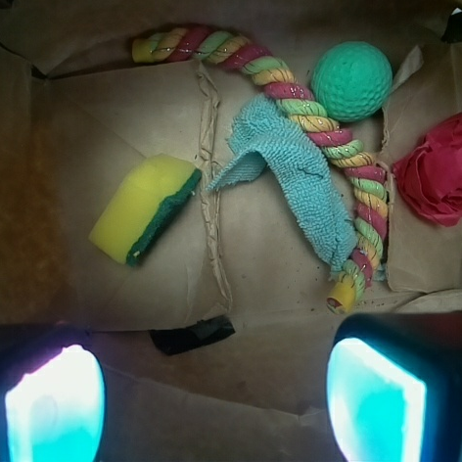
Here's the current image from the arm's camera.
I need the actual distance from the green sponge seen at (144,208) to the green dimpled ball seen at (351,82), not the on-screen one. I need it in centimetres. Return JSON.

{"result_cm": 12.1}

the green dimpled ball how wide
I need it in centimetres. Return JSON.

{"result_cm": 3.8}

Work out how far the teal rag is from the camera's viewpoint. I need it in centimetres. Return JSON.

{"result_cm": 17.0}

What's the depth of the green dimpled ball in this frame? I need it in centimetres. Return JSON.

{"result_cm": 15.7}

